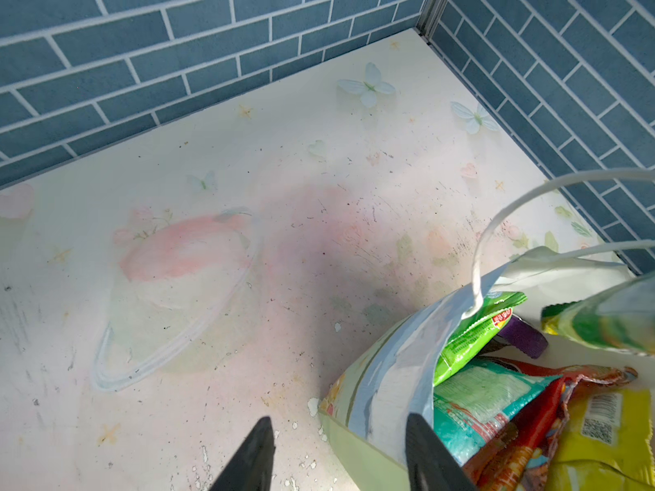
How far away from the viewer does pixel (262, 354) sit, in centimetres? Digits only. 35.5
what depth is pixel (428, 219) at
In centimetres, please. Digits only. 47.0
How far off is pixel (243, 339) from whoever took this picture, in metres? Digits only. 0.358
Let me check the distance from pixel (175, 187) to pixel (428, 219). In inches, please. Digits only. 15.8
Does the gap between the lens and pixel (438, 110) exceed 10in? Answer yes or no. yes
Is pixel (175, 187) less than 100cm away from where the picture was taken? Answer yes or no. yes
